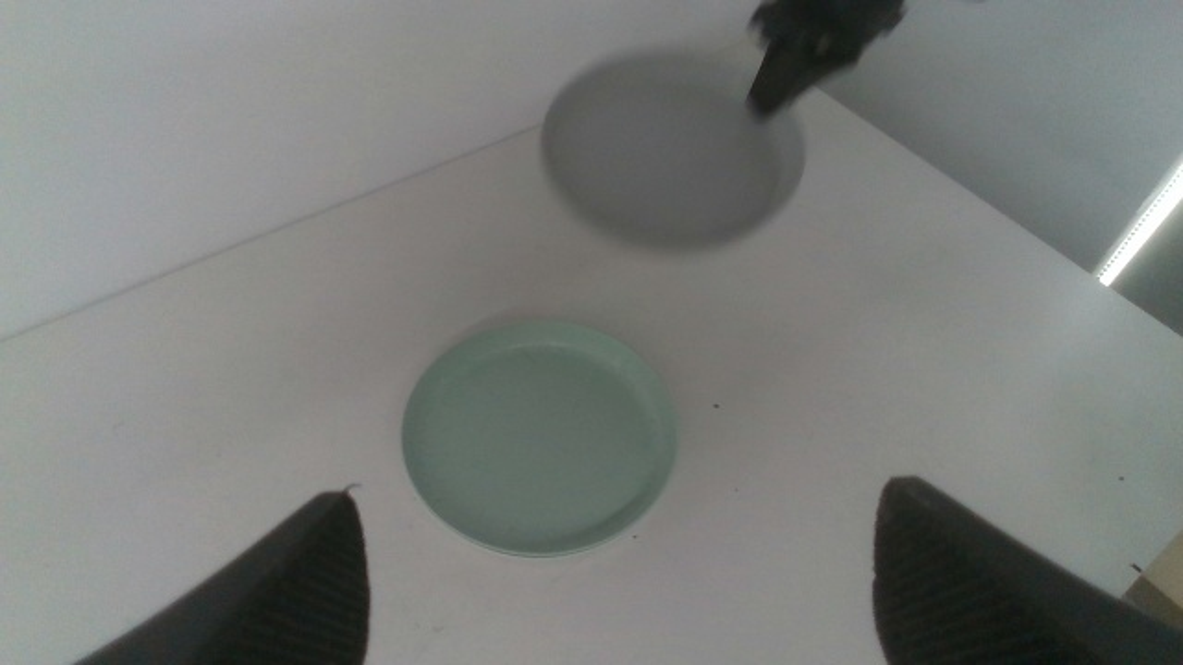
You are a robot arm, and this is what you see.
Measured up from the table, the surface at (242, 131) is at 10 centimeters.
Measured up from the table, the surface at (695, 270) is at 0 centimeters.
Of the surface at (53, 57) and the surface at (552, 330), the surface at (552, 330) is lower.
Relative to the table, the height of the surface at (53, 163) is 12 centimeters.
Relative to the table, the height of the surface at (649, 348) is 0 centimeters.
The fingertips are 39 centimeters off the table.
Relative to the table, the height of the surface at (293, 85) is 12 centimeters.
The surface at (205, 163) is 8 centimeters above the table.
